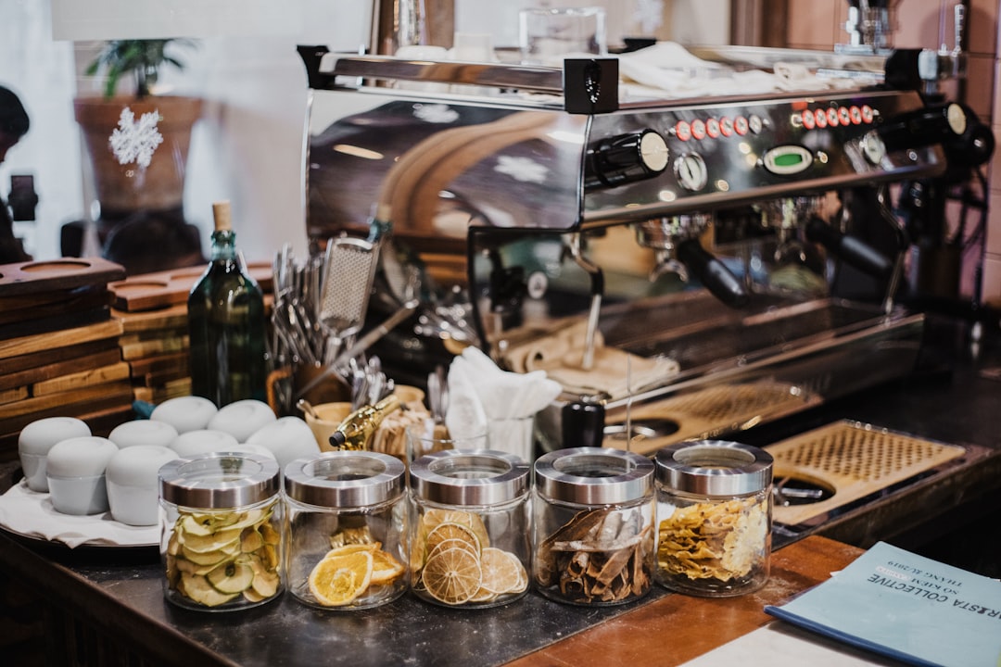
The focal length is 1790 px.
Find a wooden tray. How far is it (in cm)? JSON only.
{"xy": [171, 286], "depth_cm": 214.4}
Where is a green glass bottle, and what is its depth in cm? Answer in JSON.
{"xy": [226, 323], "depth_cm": 202.6}
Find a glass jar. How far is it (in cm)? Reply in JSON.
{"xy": [348, 529], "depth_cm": 165.6}
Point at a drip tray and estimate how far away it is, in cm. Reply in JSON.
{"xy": [847, 467], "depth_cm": 201.9}
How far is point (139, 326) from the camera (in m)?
2.07
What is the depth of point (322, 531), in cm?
165.3
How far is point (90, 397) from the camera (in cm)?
202.8
